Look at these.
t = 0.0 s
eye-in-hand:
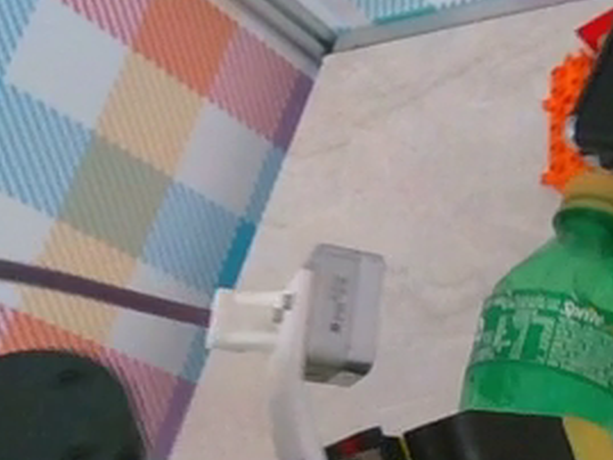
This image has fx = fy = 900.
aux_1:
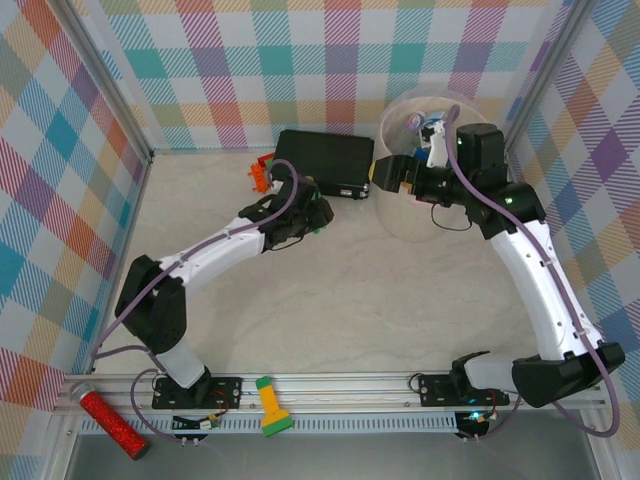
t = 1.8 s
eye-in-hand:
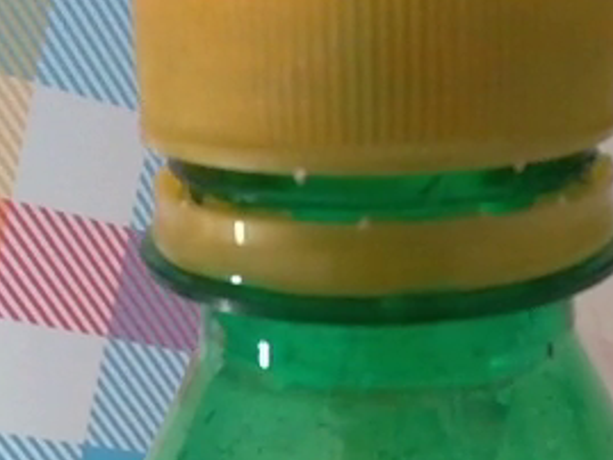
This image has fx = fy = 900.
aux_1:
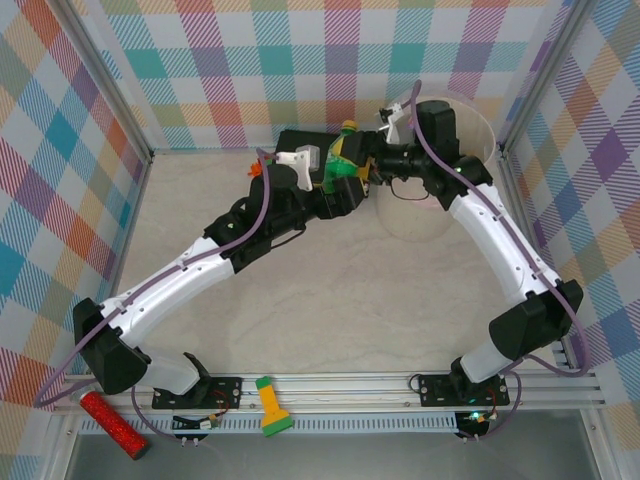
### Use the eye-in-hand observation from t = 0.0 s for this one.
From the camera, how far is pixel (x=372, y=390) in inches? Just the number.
25.9

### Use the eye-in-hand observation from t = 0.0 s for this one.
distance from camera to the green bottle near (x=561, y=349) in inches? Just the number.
11.8

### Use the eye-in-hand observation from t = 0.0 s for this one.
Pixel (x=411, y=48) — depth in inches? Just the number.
32.5

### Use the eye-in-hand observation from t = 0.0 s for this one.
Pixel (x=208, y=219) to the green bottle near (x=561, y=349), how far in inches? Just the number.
25.4

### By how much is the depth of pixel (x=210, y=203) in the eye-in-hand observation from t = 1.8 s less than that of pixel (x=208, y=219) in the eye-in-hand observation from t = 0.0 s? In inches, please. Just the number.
33.5

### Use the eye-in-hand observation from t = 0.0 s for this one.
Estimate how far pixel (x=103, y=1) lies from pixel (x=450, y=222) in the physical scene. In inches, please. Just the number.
15.4

